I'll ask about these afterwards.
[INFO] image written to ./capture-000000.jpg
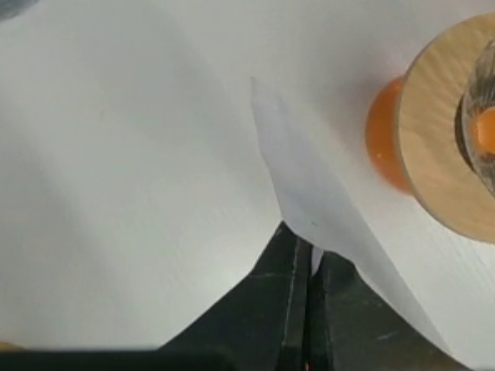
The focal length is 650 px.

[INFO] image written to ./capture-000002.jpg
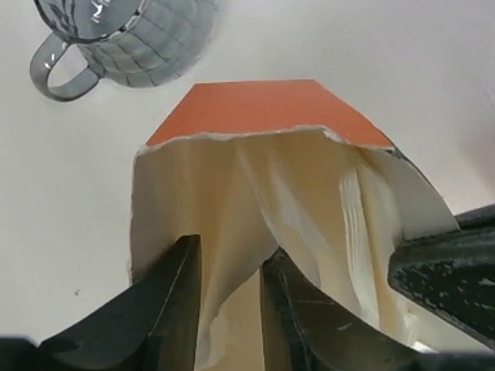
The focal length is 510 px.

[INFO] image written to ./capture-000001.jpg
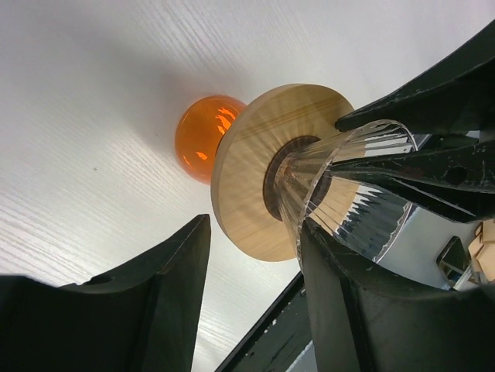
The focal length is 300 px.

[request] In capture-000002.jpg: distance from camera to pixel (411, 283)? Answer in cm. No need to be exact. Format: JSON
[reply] {"value_cm": 12}
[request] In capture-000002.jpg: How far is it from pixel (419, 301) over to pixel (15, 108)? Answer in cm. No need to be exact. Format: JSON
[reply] {"value_cm": 38}
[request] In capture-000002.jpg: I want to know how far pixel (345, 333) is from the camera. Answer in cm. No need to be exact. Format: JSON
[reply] {"value_cm": 8}
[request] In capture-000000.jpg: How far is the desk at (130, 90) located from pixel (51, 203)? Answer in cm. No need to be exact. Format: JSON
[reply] {"value_cm": 9}
